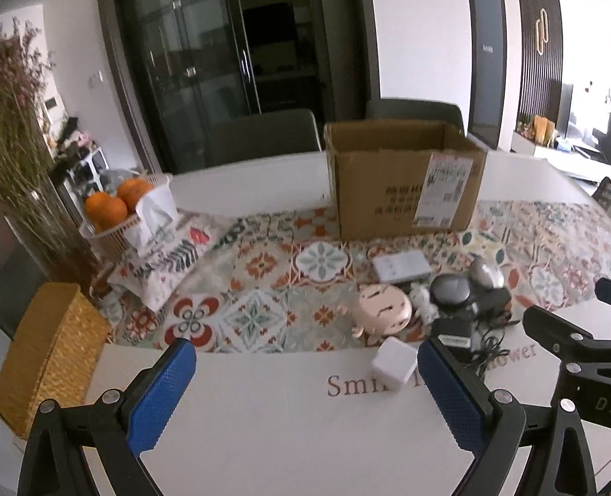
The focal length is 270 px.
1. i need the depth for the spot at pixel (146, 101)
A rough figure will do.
~136 centimeters
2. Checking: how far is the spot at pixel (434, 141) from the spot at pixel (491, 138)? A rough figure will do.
~343 centimeters
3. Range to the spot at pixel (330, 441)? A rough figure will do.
~21 centimeters
